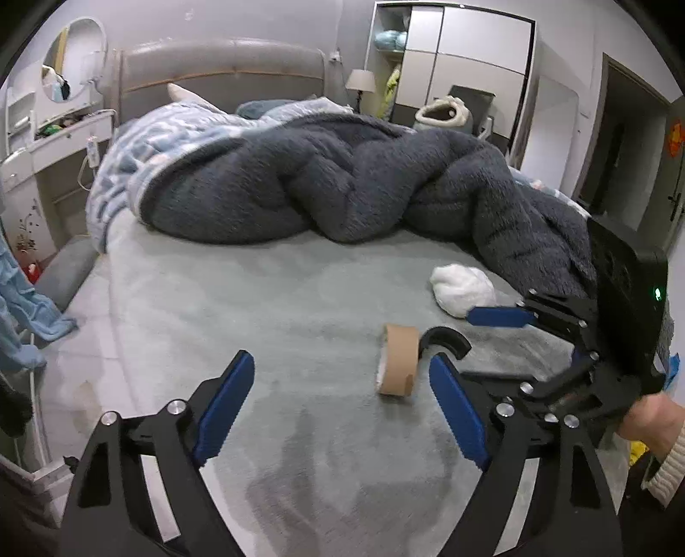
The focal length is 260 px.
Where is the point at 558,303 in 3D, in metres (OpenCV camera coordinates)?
(0.185, 0.017, 0.166)

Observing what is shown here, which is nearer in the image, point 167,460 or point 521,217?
point 167,460

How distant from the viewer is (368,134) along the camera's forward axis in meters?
0.427

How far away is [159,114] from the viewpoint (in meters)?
0.615

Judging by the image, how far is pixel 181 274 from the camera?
9.95 inches

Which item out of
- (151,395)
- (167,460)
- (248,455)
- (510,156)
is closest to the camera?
(167,460)

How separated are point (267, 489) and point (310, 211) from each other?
29.4 cm

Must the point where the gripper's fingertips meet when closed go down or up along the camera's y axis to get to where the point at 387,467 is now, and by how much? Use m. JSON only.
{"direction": "down", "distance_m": 0.081}

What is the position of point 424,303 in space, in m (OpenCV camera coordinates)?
(0.087, 0.021, 0.260)

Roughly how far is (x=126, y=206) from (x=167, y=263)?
0.279 metres

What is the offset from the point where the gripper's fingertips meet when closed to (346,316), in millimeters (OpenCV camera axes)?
(5, -5, 102)

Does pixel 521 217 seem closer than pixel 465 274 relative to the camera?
No

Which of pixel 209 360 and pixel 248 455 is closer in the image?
pixel 248 455

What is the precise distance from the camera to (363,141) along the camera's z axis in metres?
0.420

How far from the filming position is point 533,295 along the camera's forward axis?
18.9cm

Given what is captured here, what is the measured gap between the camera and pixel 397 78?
6.153ft

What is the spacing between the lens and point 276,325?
21.6 cm

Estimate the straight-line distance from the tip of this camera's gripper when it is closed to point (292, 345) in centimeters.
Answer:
8.3

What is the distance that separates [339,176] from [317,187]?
0.135ft

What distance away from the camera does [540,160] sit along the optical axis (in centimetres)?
158.9

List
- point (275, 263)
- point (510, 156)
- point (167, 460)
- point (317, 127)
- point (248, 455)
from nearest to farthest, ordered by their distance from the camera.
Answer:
point (167, 460), point (248, 455), point (275, 263), point (317, 127), point (510, 156)

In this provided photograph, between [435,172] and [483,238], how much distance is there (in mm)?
113

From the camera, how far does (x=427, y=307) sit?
257 mm

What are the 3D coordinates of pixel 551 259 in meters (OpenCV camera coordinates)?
(0.285, -0.033, 0.270)

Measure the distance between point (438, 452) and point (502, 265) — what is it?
269 millimetres

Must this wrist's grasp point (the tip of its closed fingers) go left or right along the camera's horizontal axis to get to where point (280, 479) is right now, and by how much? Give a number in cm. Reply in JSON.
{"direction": "left", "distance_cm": 3.6}

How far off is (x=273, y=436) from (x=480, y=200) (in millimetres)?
336
